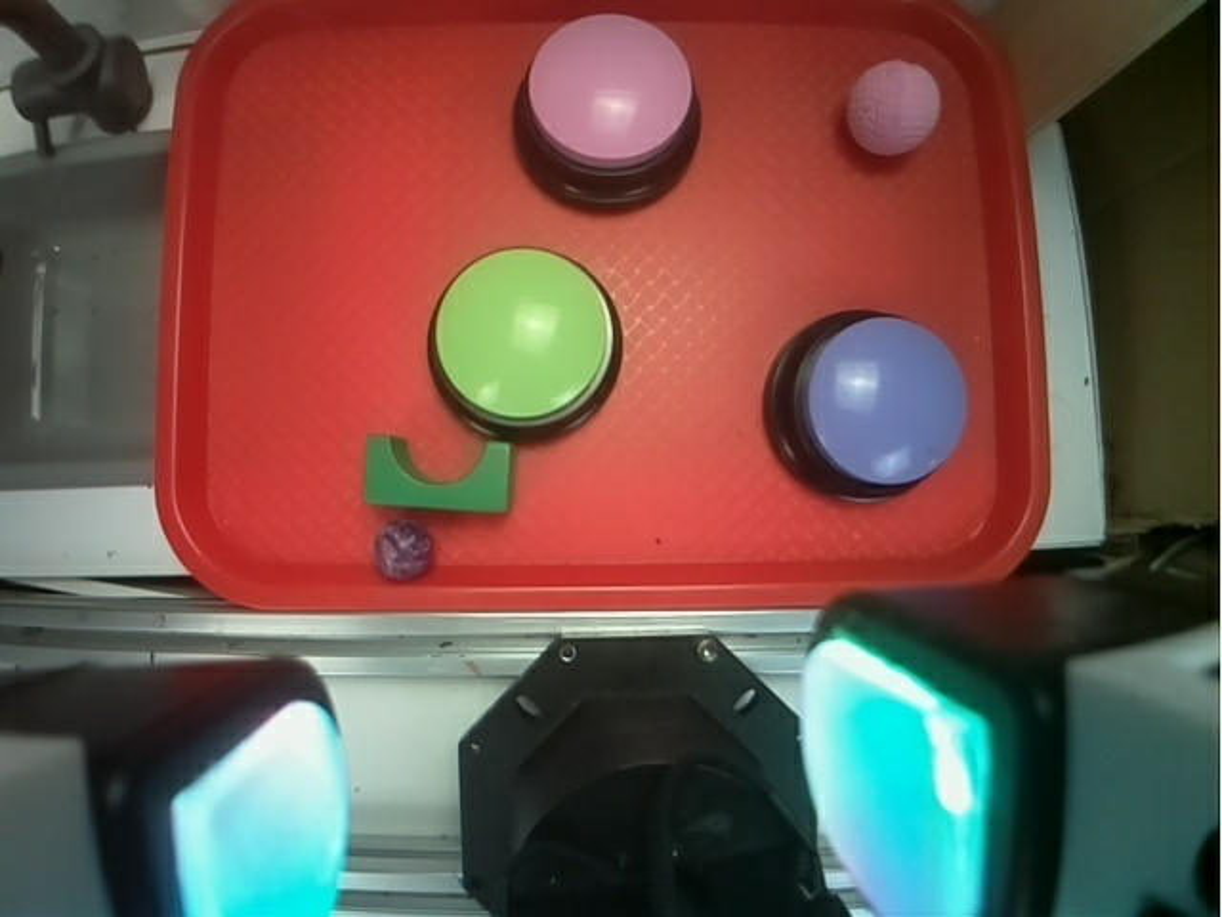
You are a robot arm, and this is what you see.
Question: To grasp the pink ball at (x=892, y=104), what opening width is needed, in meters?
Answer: Somewhere near 0.042 m.

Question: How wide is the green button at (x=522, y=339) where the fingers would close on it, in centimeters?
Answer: Approximately 7.5 cm.

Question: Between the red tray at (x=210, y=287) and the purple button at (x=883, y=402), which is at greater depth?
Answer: The red tray is further.

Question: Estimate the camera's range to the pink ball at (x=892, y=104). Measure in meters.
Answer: It's about 0.271 m away.

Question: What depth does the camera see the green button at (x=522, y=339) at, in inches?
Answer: About 10.4 in from the camera.

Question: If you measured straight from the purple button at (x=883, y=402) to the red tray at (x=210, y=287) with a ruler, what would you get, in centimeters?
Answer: I get 31.7 cm.

